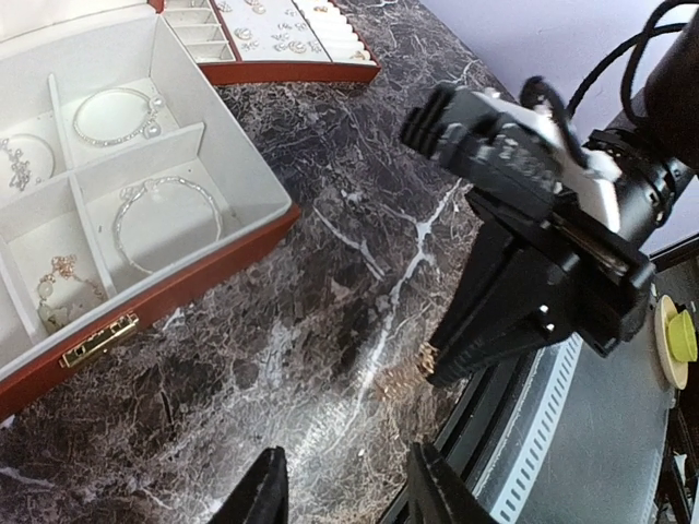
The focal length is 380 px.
Would a 70 mm advance of the TCP along its approach vector fall short of the mixed jewelry seen at 149,128? Return a boolean.
true

By how much should the gripper move forward to bring its tips level with the cream-lined brown-edged tray seen at 178,199? No need to be exact. Answer in a sentence.
The forward offset of the cream-lined brown-edged tray seen at 178,199 from the gripper's fingertips along the gripper's pointing direction is 147 mm.

The cream-lined brown-edged tray seen at 178,199 left of the gripper? Return a boolean.
true

